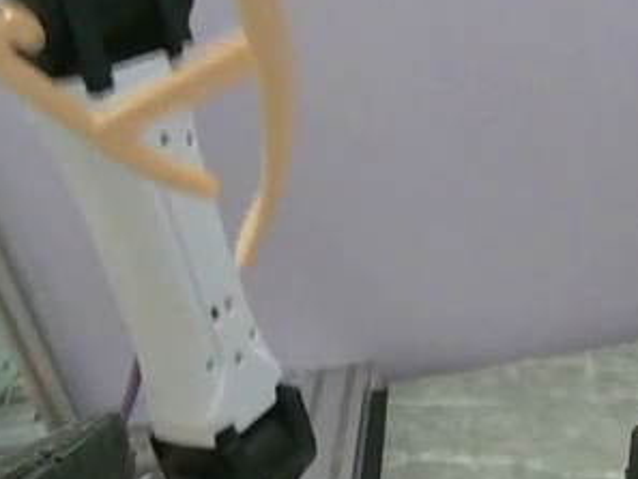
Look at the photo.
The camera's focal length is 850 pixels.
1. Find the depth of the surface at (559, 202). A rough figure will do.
28in
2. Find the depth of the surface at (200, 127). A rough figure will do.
29in
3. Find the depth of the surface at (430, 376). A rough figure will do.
31in
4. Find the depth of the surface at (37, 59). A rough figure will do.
15in
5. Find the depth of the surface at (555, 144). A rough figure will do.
28in
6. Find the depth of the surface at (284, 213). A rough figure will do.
30in
